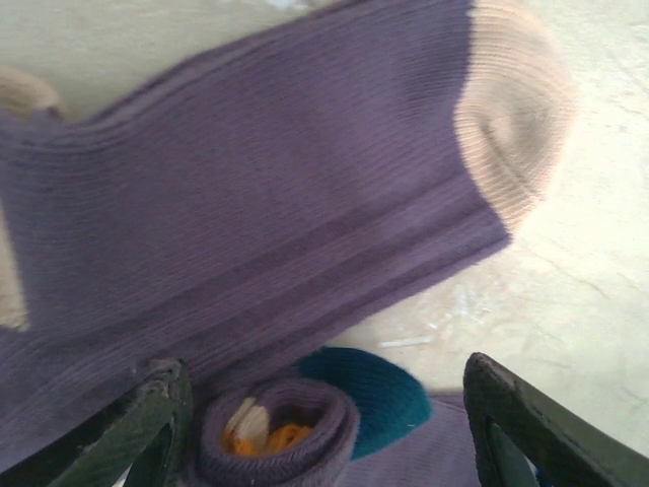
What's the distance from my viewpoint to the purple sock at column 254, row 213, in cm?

10

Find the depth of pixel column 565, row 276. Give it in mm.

184

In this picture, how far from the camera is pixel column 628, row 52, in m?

0.16

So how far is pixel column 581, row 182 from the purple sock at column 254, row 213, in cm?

15

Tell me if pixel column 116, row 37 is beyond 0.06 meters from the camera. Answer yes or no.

Yes

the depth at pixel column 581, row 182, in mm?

168

